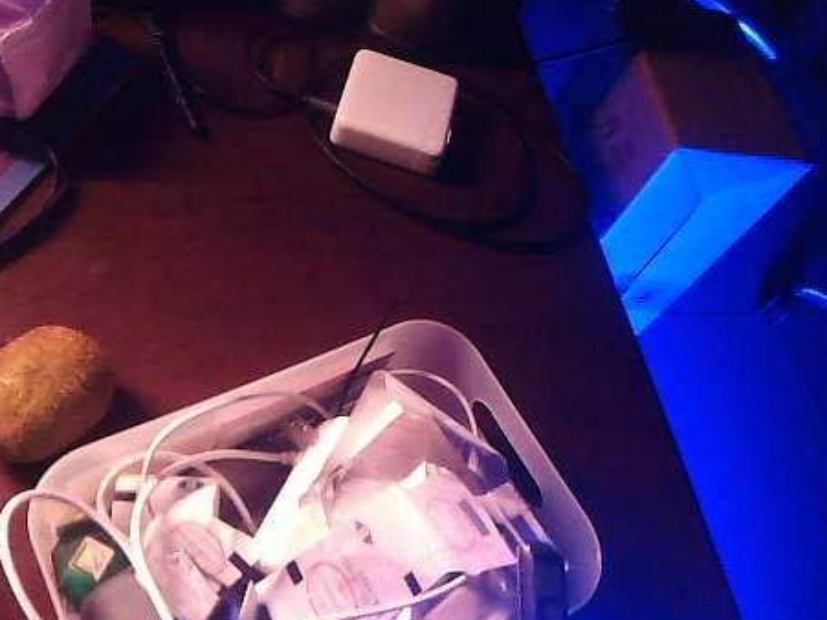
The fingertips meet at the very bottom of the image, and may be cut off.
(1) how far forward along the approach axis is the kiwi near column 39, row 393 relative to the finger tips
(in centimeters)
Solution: 25.5 cm.
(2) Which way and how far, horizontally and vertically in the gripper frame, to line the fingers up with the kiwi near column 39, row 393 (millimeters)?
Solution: Left: 127 mm, down: 159 mm.
